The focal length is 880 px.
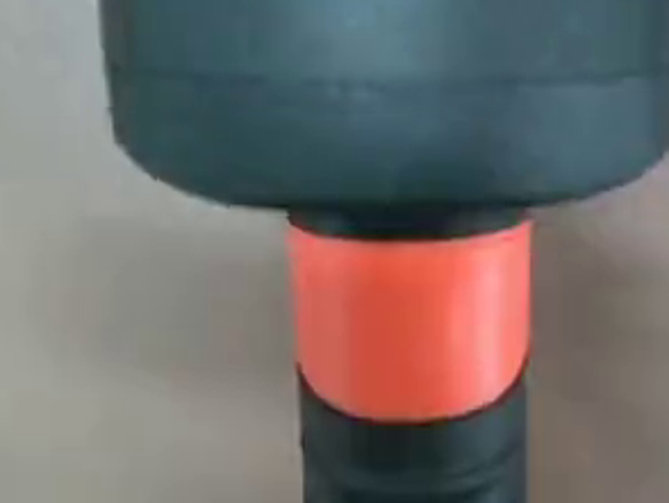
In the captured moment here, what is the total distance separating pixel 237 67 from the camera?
7.7cm

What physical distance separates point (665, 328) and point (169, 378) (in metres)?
0.10

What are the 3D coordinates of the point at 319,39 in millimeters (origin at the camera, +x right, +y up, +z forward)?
(-1, 17, 74)

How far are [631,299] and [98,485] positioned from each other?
119 millimetres

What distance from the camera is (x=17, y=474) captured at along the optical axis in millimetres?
198

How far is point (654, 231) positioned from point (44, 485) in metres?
0.14

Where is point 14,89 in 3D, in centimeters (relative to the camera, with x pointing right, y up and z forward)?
(-6.2, 3.2, 18.9)

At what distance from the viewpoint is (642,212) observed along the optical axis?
17.4 cm

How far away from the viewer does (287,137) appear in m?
0.08

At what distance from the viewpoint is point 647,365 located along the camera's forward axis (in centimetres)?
17.7

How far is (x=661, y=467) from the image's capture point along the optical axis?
17.9 centimetres

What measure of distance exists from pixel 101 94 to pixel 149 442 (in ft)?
0.24

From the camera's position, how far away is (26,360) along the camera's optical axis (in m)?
0.20

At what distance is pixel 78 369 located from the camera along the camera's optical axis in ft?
0.64

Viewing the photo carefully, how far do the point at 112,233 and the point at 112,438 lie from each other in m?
0.04

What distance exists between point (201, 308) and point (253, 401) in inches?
0.88

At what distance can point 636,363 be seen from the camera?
177 mm

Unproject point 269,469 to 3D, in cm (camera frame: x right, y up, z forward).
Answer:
(-1.3, -4.7, 19.0)
